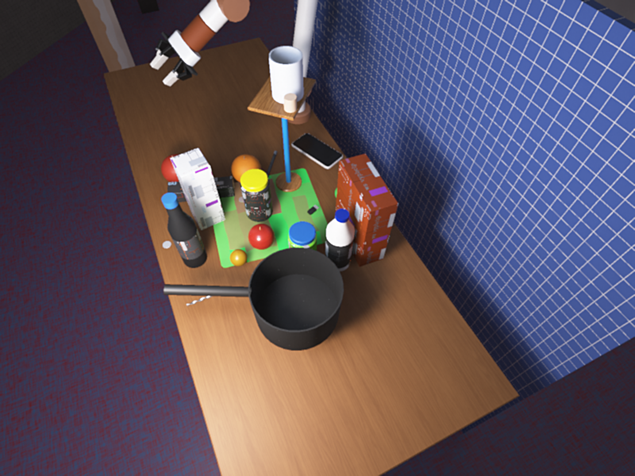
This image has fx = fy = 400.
Operator: Depth of the mug near (286, 73) from the viewer?
[A] 1.53 m
[B] 0.84 m
Robot: [B]
Operator: What's the straight distance from the jar near (256, 195) over to the bottle near (184, 233)?
[A] 0.20 m
[B] 0.10 m
Robot: [A]
Operator: I want to know how far the jar near (256, 195) is from the camera.
[A] 0.99 m
[B] 0.31 m
[C] 0.55 m
[D] 0.17 m
Robot: [A]
Operator: Determine whether the phone near (317, 151) is positioned at a distance of less than 0.5 m from the camera.
[A] Yes
[B] No
Robot: [B]
Operator: Which sits in front relative to the camera, point (606, 134) or the bottle near (184, 233)?
[A] point (606, 134)
[B] the bottle near (184, 233)
Robot: [A]
Operator: how far away is point (285, 126) from the camera in this shot
[A] 0.26 m
[B] 0.99 m
[C] 0.13 m
[D] 0.51 m
Robot: [B]
